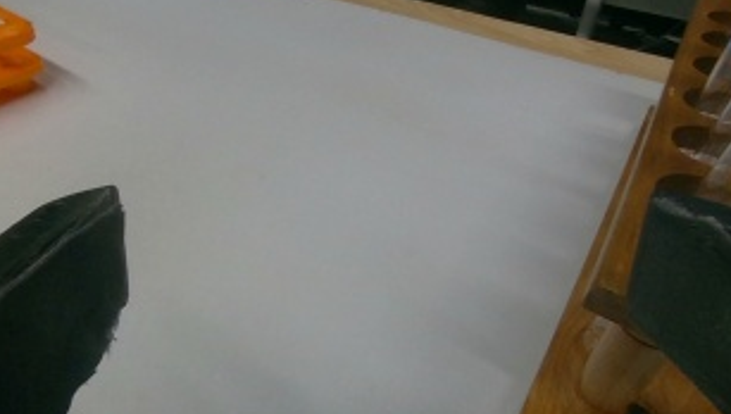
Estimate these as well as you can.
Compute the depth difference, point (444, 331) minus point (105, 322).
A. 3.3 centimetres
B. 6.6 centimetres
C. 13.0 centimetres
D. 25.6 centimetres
C
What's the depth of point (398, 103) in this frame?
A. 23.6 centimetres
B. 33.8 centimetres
B
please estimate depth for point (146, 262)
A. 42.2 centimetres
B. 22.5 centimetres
B
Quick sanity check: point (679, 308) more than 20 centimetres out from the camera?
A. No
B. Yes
A
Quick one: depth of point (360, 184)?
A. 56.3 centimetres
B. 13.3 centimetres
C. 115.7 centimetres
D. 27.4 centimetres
D
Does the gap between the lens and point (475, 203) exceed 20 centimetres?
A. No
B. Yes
B
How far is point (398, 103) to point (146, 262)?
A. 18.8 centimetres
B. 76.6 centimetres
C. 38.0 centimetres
A
